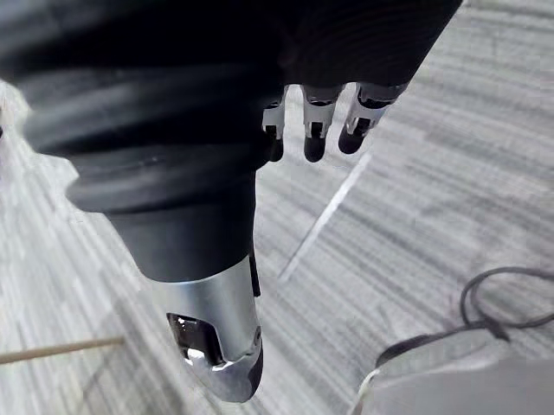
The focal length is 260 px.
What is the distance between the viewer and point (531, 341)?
0.359 m

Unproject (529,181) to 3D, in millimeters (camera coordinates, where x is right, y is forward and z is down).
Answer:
(422, 417, -55)

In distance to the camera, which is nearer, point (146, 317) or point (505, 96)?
point (505, 96)

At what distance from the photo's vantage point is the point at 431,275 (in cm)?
44.4

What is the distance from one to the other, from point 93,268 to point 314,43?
42.57 inches

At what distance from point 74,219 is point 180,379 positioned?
798mm

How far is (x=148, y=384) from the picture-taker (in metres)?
0.677

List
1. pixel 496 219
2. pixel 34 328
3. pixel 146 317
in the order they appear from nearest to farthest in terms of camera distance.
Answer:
1. pixel 496 219
2. pixel 146 317
3. pixel 34 328

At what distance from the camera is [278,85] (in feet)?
0.200

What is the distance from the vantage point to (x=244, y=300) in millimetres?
66

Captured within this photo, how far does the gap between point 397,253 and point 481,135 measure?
25.8 cm

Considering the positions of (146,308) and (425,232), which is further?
(146,308)

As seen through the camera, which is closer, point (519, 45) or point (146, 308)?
point (519, 45)

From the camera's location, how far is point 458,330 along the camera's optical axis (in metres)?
0.403

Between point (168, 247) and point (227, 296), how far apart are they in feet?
0.059

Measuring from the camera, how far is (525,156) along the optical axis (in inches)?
16.79

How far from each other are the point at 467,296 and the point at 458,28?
1.721 feet

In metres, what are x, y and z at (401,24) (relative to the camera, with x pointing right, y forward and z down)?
(0.033, 0.065, -0.048)

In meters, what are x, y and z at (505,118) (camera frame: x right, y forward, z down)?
(0.416, 0.454, -0.171)

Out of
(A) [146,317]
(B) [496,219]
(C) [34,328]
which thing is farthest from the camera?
(C) [34,328]

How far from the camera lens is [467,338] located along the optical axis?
387mm

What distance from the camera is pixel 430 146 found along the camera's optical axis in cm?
49.9

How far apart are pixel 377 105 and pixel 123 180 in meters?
0.121
